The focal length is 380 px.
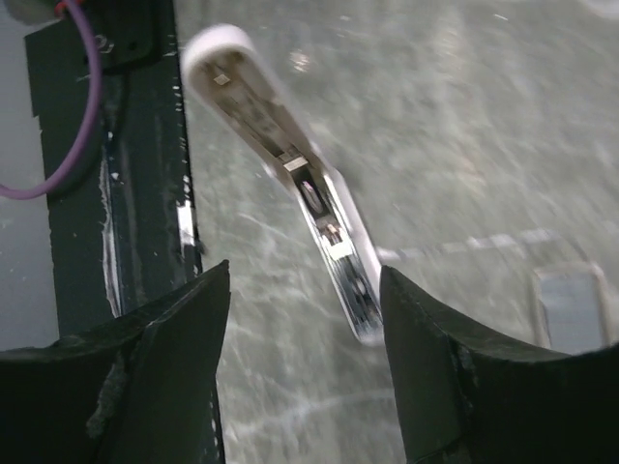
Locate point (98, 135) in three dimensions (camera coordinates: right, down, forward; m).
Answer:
(-0.158, -0.068, 0.274)

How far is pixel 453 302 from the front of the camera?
214mm

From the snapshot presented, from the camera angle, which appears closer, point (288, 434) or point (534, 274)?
point (534, 274)

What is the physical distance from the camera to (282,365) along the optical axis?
0.779ft

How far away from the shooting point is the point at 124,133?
271 millimetres

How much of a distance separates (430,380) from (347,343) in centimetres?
14.8

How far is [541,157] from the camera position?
0.675ft

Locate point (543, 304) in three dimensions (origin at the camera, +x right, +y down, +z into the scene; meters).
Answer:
(0.122, 0.040, 0.203)

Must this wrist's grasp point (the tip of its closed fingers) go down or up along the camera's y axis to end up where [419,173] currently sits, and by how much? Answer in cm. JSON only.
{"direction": "up", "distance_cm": 5.1}

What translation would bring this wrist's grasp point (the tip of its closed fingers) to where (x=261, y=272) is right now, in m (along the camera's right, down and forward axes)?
(-0.030, 0.008, 0.094)

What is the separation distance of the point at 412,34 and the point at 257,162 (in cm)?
12.2

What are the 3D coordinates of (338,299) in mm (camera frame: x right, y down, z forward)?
(14, 42, 231)

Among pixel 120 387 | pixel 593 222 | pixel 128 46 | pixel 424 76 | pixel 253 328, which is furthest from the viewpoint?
pixel 128 46

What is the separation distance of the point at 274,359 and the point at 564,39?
9.77 inches

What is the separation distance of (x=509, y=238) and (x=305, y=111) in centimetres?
14.2

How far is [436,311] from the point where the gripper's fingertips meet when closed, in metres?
0.063

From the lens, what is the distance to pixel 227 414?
0.805 feet

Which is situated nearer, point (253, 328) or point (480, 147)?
point (480, 147)

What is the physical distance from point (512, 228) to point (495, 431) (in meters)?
0.173

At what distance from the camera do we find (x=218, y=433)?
0.806ft

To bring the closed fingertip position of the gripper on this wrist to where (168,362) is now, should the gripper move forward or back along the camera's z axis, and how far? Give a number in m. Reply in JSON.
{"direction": "back", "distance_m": 0.057}

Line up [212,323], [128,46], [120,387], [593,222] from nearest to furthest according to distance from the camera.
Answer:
1. [120,387]
2. [212,323]
3. [593,222]
4. [128,46]

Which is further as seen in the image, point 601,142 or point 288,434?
point 288,434

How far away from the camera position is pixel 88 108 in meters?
0.253

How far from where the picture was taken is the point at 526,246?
206 mm

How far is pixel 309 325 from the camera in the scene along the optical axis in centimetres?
23.4

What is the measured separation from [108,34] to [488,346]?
0.314 metres
